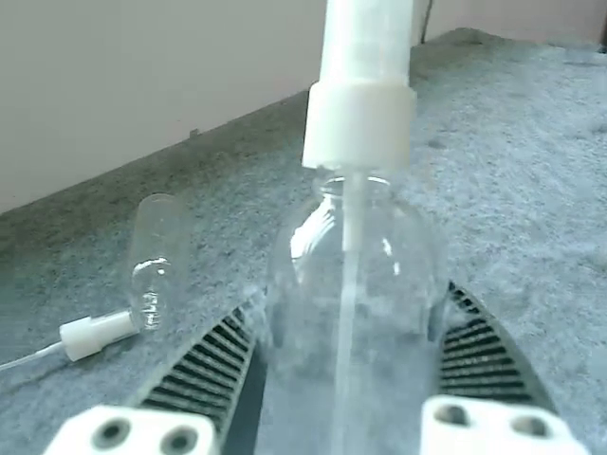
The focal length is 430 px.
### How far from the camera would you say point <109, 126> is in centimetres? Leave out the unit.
43

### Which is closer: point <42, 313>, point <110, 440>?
point <110, 440>

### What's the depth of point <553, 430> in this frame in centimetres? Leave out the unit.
7

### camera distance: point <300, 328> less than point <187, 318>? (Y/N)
Y

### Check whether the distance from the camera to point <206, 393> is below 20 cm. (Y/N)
Y

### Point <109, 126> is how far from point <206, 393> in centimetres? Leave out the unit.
40

